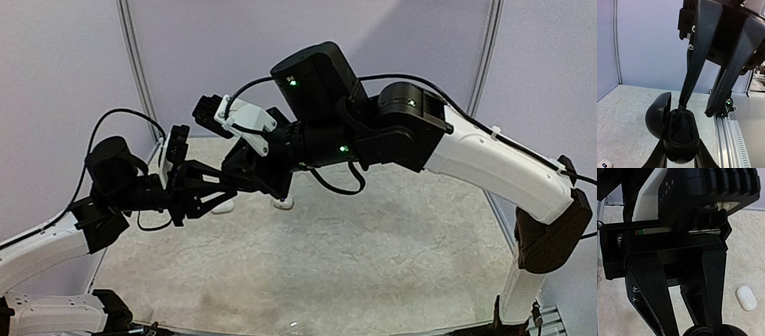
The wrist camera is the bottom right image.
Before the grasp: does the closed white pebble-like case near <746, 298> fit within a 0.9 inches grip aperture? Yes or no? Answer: No
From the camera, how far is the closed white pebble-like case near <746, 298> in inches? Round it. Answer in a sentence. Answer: It's about 20 inches away.
